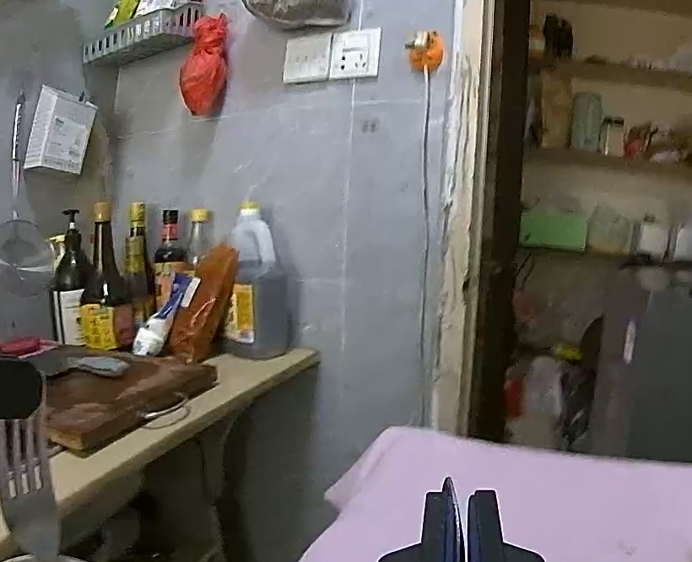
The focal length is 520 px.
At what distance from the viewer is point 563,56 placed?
1.810 metres

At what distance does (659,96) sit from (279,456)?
1933mm

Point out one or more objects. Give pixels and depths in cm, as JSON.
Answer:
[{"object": "metal fork", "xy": [29, 498], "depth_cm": 13.3}]

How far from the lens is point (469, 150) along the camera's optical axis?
775 millimetres

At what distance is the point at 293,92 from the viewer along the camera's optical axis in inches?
34.04

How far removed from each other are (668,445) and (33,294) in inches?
55.16

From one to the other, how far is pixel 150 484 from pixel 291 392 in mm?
349

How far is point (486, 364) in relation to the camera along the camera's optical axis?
1517 mm

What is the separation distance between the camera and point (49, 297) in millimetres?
913

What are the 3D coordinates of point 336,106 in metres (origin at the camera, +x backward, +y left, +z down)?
(-0.837, 0.025, -0.292)

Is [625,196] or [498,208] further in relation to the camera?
[625,196]

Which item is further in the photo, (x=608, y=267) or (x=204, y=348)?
(x=608, y=267)

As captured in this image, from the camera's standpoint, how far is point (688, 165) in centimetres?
167.5

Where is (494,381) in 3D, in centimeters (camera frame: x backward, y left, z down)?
(-154.7, -45.9, 31.1)

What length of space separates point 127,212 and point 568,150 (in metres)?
1.589

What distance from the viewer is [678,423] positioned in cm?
96.6

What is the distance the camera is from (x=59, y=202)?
3.033 feet

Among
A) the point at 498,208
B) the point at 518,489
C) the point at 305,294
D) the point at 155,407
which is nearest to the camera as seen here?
the point at 518,489
